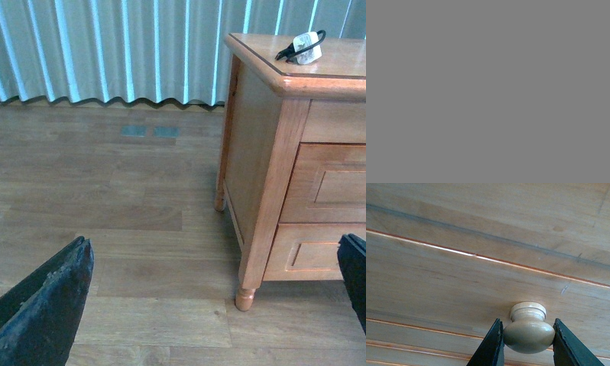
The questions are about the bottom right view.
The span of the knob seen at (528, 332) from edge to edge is 20 mm.
